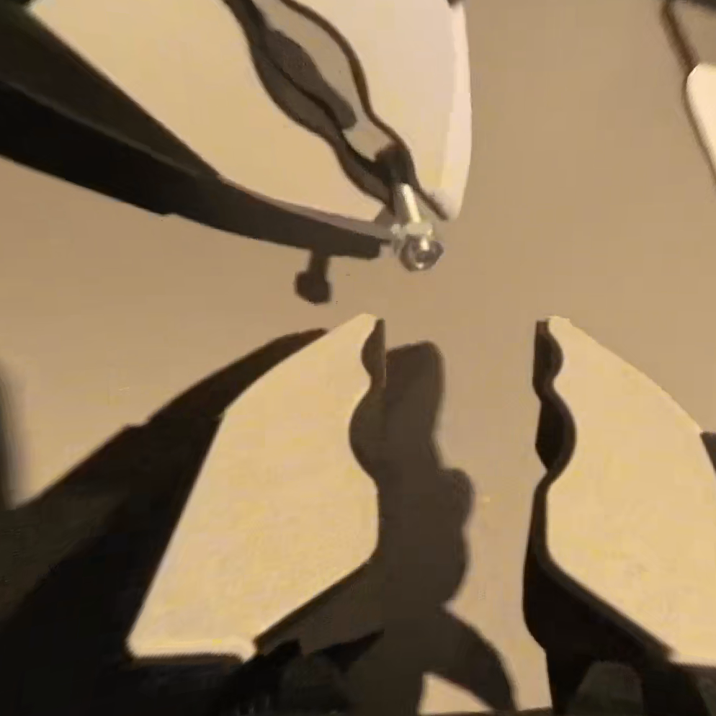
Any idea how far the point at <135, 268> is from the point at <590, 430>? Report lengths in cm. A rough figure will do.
12 centimeters
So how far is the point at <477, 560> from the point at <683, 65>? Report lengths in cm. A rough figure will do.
32 centimeters
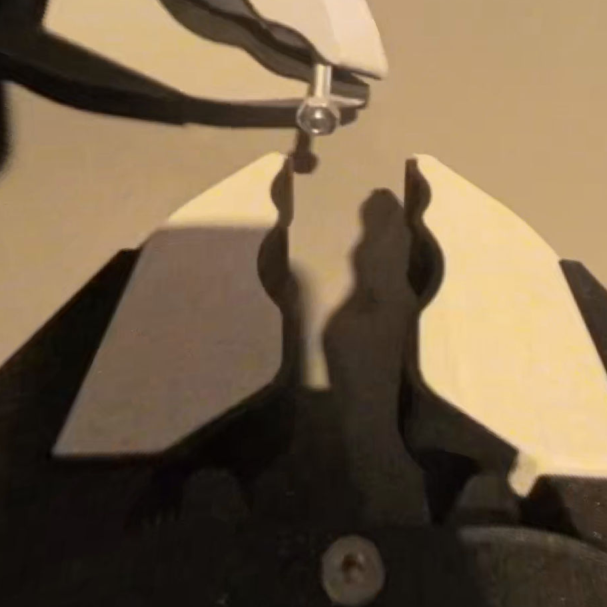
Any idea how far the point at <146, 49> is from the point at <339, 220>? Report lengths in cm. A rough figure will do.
8 centimeters
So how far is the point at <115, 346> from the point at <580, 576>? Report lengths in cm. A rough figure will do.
6 centimeters
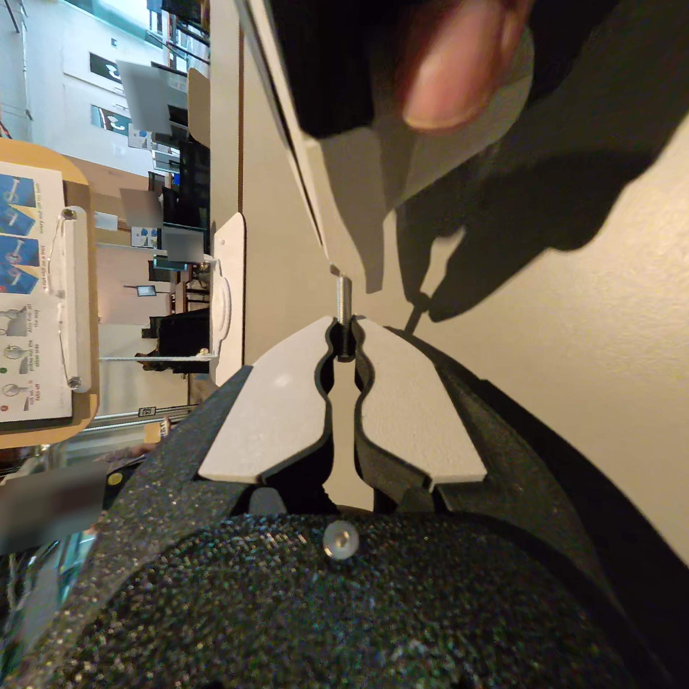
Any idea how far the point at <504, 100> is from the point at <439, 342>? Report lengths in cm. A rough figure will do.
8 centimeters
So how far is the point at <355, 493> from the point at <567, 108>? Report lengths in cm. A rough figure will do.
19 centimeters
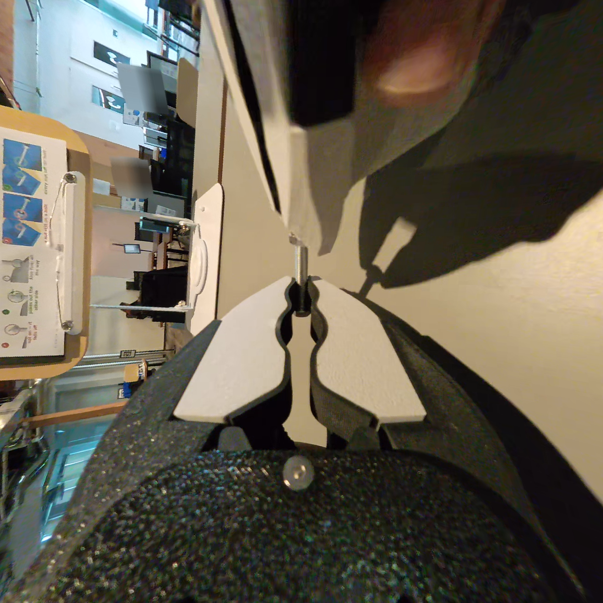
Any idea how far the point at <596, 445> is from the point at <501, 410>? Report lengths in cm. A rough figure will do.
2 centimeters
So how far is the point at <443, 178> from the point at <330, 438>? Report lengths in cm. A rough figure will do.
15 centimeters
